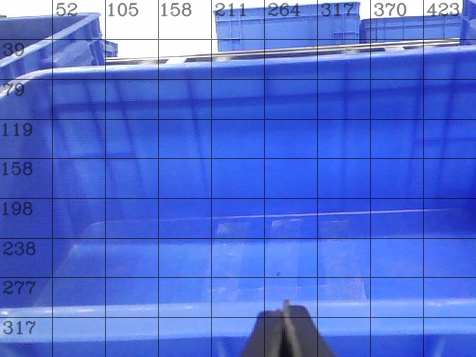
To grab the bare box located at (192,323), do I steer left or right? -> Easy: left.
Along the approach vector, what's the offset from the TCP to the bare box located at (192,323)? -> Approximately 29 mm.
